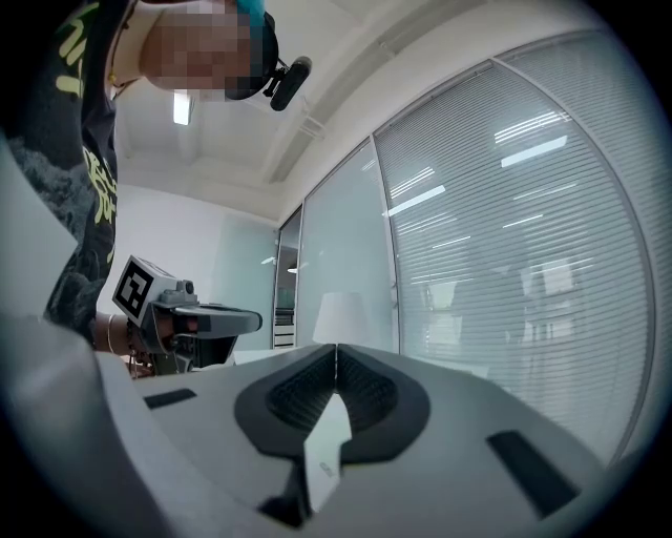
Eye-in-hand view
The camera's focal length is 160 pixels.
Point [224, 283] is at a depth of 158 cm.
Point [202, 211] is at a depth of 156 cm.
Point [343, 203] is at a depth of 103 cm.
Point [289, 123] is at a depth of 147 cm.
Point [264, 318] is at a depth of 176 cm.
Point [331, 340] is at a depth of 42 cm.
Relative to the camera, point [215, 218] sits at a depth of 165 cm.
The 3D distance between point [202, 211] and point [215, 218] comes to 20 cm.
